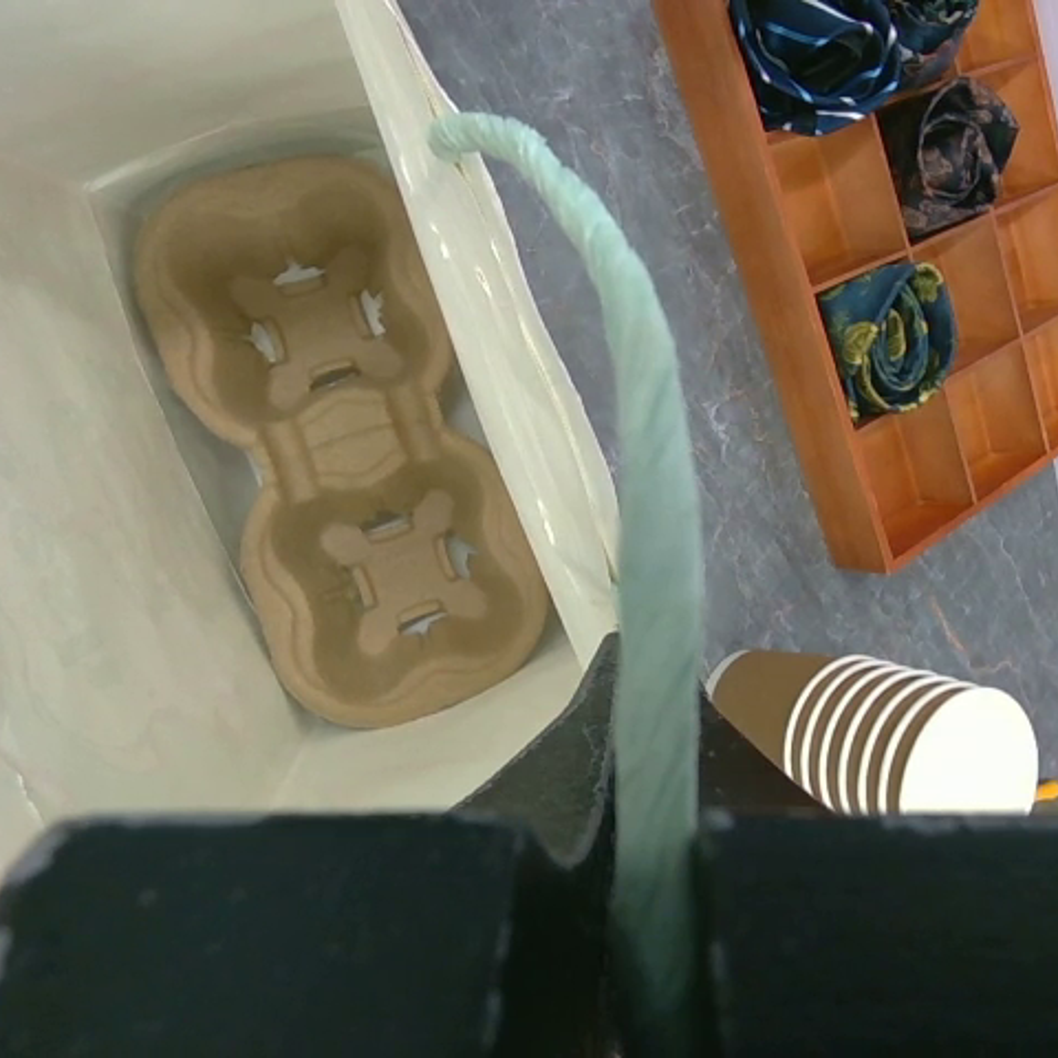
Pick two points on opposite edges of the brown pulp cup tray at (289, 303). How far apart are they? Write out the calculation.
Real size ~ 21.8 cm
Opposite edges: (240, 171), (440, 708)
Size in the image = sqrt((440 - 240)**2 + (708 - 171)**2) = 573 px
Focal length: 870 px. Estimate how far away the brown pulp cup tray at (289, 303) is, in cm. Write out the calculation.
Depth = focal length * real size / size in the image = 870 * 21.8 / 573 = 33.1 cm
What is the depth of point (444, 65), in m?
0.405
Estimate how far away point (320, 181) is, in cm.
32.5
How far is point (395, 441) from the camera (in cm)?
34.7
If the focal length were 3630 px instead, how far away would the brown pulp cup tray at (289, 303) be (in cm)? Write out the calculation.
Depth = focal length * real size / size in the image = 3630 * 21.8 / 573 = 138.1 cm
